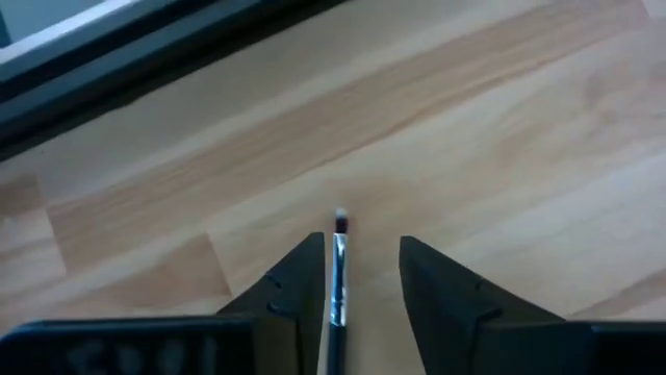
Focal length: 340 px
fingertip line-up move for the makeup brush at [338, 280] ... Left: 0.01 m, then down: 0.01 m.
